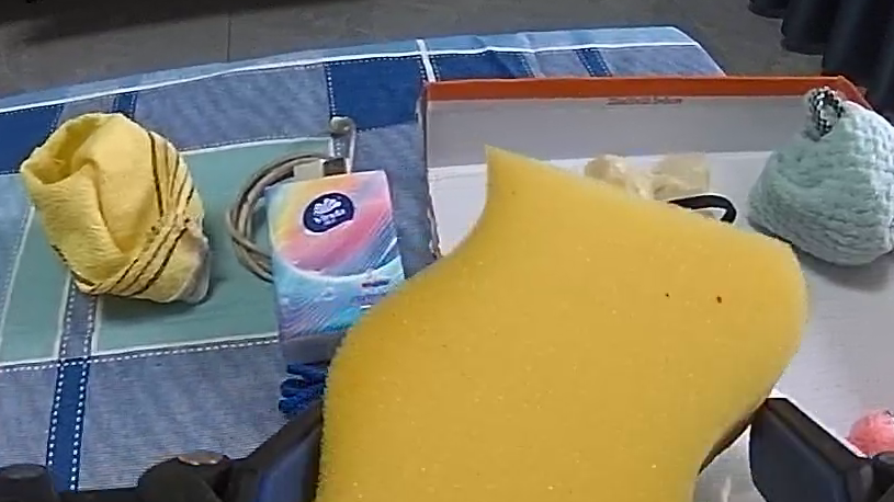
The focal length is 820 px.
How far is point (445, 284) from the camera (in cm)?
13.6
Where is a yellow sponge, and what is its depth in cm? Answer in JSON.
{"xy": [556, 414], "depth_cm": 12.1}
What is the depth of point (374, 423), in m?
0.119
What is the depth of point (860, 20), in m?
1.198
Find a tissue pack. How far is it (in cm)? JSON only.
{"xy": [331, 255], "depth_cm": 31.4}
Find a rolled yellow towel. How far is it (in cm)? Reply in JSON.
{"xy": [117, 223], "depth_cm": 30.6}
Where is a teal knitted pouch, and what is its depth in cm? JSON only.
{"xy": [836, 195], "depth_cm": 34.4}
